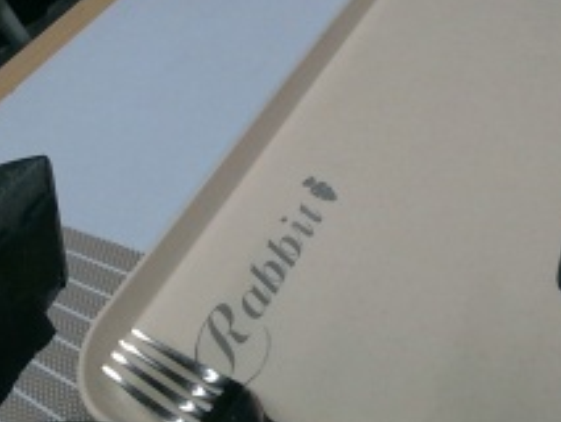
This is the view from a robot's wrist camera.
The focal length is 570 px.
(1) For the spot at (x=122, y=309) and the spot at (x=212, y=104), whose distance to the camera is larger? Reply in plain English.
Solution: The spot at (x=212, y=104) is the farther one.
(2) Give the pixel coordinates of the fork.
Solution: (x=243, y=418)
